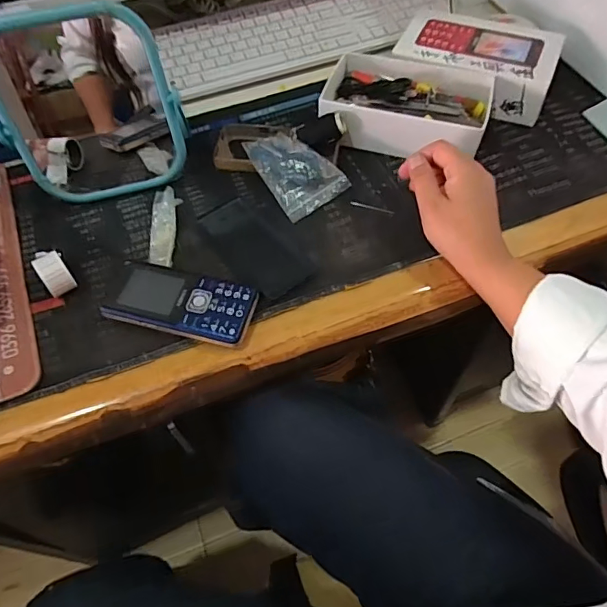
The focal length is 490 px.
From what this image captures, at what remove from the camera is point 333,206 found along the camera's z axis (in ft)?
1.611

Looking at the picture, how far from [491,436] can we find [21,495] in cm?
91.5

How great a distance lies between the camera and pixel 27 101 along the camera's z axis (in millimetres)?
2275

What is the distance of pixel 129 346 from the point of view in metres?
0.416

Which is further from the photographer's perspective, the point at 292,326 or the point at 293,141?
the point at 293,141

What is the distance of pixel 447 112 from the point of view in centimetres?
50.9

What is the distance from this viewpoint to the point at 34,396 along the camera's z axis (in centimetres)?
39.3

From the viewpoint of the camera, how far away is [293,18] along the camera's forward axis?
640 mm

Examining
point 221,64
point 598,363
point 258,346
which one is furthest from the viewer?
point 221,64

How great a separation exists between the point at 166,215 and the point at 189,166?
72 mm

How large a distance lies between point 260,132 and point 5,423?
1.237 ft

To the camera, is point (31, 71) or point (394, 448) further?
point (31, 71)

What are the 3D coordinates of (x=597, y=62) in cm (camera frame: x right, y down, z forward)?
(33.4, -27.4, 55.3)

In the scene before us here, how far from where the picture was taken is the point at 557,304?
14.30 inches

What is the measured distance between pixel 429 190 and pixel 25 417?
38.2 cm

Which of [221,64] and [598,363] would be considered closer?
[598,363]

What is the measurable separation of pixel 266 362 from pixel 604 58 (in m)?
0.506

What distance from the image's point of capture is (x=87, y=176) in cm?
55.3

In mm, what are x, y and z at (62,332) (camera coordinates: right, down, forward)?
(-209, 25, 424)

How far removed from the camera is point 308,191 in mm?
485

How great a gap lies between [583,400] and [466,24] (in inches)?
17.66

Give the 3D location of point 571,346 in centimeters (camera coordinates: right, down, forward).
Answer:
(19.4, 3.1, 35.7)

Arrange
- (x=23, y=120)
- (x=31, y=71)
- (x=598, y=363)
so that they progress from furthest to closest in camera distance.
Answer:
(x=31, y=71)
(x=23, y=120)
(x=598, y=363)
